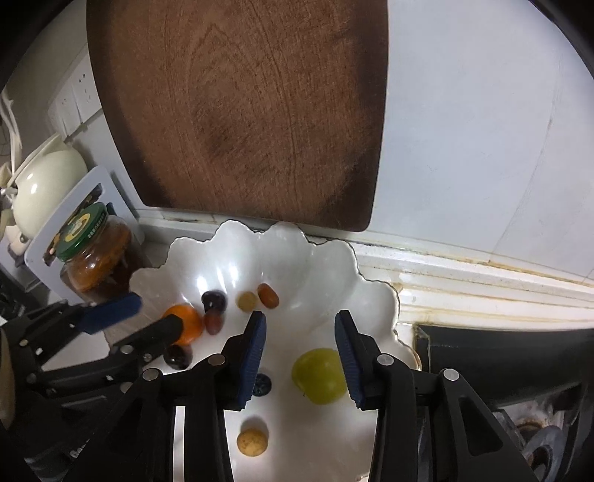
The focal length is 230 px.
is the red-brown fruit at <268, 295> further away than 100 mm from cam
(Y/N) Y
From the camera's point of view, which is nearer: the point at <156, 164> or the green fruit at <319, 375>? The green fruit at <319, 375> is closer to the camera.
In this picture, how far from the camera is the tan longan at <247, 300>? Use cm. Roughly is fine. About 24 cm from the camera.
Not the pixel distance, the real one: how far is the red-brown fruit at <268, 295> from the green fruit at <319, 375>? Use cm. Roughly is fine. ~11 cm
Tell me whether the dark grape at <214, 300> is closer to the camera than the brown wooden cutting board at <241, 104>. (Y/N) N
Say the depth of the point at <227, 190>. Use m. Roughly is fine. It's about 0.19 m away.
